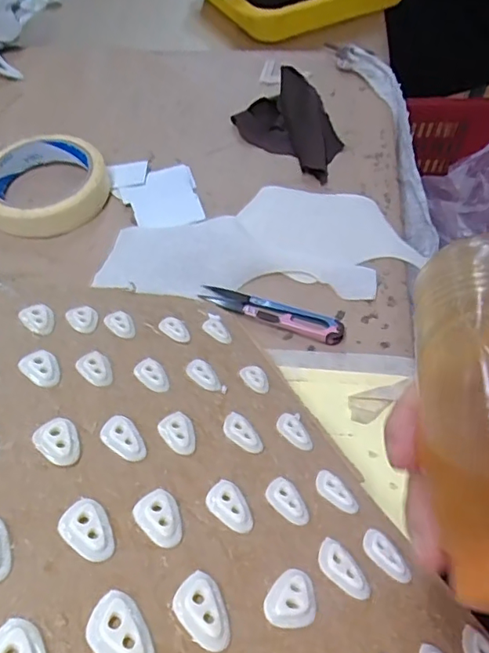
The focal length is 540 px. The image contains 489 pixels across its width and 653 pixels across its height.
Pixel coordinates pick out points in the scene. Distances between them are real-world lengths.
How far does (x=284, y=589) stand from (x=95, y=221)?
32.1 centimetres

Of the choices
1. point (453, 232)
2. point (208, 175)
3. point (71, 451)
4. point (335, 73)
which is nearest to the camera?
point (71, 451)

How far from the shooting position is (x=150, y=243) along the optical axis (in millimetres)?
394

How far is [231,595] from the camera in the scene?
0.576 ft

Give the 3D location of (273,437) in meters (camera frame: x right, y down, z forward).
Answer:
(0.014, 0.055, 0.266)

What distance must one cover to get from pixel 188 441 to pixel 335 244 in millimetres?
222

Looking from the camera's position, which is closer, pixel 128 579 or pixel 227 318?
pixel 128 579

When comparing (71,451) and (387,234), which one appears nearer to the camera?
(71,451)

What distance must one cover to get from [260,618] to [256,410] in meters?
0.119

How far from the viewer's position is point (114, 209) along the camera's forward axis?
42.6 cm

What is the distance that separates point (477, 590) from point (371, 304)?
0.255 metres

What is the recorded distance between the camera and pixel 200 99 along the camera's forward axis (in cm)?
49.5

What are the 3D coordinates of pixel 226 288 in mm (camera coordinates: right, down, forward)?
(-13, -27, 384)

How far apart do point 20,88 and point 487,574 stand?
57.1 cm

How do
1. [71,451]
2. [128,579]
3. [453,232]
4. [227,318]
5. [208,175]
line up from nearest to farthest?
1. [128,579]
2. [71,451]
3. [227,318]
4. [208,175]
5. [453,232]

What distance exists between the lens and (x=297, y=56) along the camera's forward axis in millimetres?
539

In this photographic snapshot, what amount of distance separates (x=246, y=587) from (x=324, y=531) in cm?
5.2

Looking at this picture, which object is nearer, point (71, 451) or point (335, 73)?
point (71, 451)

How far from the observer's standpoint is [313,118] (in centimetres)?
47.6

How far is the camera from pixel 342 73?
0.535 meters

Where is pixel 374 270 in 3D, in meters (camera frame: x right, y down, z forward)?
(0.094, -0.040, 0.390)

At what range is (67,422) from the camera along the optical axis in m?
0.217

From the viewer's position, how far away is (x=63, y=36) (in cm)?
70.4
